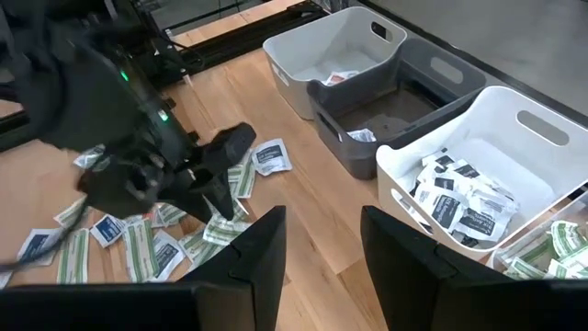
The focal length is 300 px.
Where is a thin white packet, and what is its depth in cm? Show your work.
Position in the image: (270, 154)
Edges: (253, 163), (287, 152)
Size in the image = √((287 - 253)² + (163 - 152)²) = 36 px
Actual size ≈ 4.9 cm
Depth = focal length · actual size / size in the image = 300 · 4.9 / 36 = 40.8 cm
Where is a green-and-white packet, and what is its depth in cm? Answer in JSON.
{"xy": [72, 271], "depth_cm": 34.9}
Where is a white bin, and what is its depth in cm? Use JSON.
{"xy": [529, 154], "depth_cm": 35.1}
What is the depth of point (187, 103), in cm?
52.7
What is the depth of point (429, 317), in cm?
6.1
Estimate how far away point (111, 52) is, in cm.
22.1
